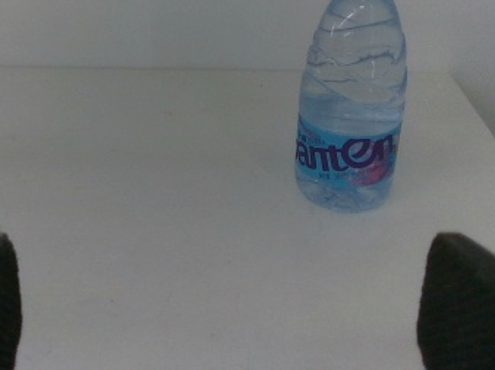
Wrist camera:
to reach the bottle do the jaws go right? True or false?
True.
how far is the bottle in front of gripper along the direction its pointing
28.4 cm.
